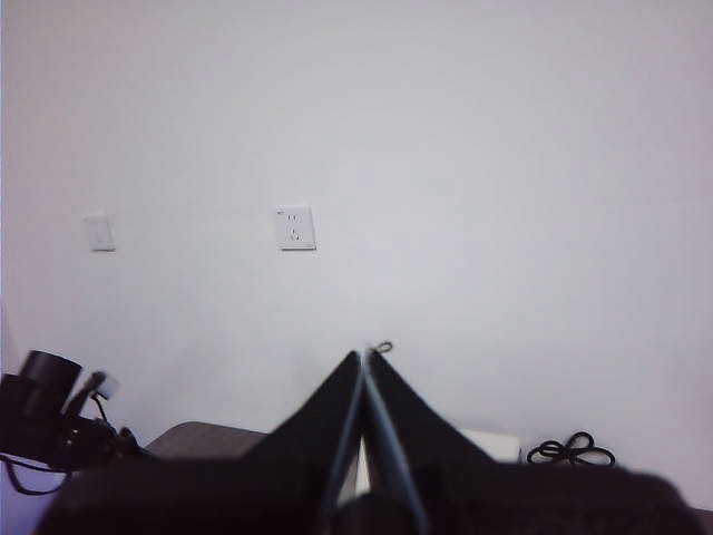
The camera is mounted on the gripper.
Q1. From the camera, how far is the spot at pixel (171,210) in inches? A rough figure will do. Answer in JSON.
A1. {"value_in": 44}

Q2. From the camera, how far is the spot at pixel (311,249) in inches? A rough figure will do. Answer in JSON.
A2. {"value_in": 40}

Q3. From the camera, how far is the spot at pixel (673,161) in inches? A rough figure will do. Answer in JSON.
A3. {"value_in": 29}

Q4. From the camera, how far is the spot at pixel (558,434) in inches? A rough figure will do. Answer in JSON.
A4. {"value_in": 36}

Q5. From the camera, how far is the spot at pixel (42,161) in inches? A rough figure will do. Answer in JSON.
A5. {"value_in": 48}

Q6. From the camera, how far is the spot at pixel (550,326) in inches? A rough figure will do. Answer in JSON.
A6. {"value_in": 34}

Q7. How far away does the spot at pixel (500,202) sit from the point where this was shot in inches? A rough figure will do. Answer in JSON.
A7. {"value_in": 33}

